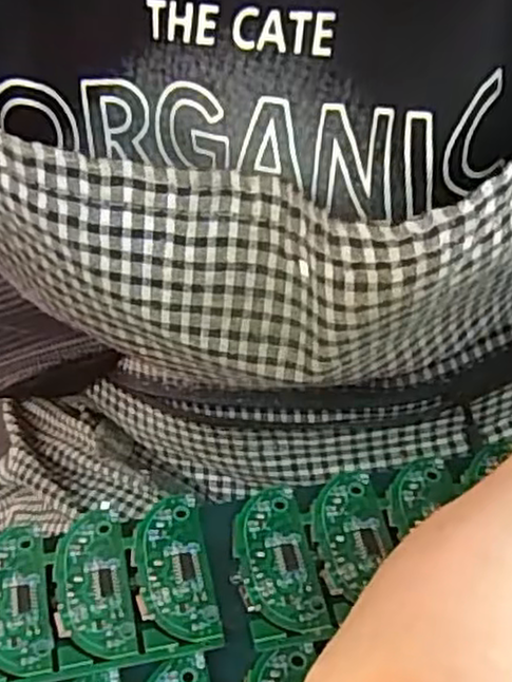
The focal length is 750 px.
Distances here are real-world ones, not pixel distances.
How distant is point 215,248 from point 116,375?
0.167 meters

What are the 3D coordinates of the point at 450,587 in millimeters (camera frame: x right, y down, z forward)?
(37, 48, 141)

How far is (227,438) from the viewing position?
33.9cm

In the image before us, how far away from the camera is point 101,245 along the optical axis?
0.692ft

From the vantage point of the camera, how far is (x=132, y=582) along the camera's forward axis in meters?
0.214

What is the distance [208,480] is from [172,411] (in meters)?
0.043

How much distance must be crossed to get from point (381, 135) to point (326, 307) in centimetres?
4.3

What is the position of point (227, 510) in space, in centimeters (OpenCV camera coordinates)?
(-0.9, 5.5, 23.4)

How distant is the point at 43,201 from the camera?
0.207 m

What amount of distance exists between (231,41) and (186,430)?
0.183 metres

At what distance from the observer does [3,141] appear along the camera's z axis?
0.199 meters

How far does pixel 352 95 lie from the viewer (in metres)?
0.193

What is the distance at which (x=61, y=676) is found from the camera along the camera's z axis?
0.638 ft

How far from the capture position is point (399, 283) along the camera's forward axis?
0.190 m

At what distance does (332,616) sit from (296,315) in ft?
0.282

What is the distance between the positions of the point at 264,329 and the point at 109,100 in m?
0.077

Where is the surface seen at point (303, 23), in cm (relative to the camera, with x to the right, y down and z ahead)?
(1.1, -7.4, 19.7)

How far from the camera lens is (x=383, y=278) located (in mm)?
189
